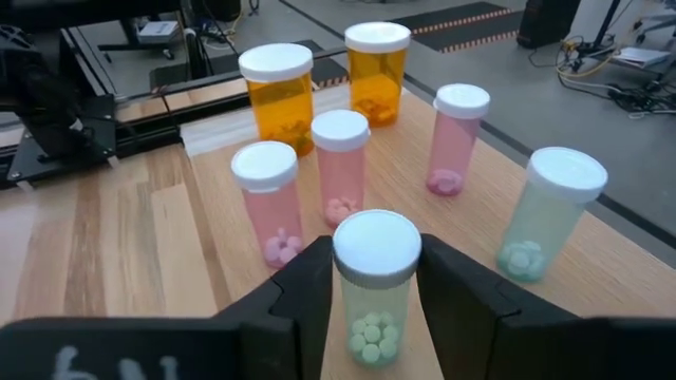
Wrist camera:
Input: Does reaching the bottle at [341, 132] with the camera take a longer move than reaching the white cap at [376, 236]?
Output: yes
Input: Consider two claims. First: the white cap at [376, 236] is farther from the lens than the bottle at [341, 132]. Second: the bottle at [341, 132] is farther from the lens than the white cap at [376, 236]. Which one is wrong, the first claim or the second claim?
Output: the first claim
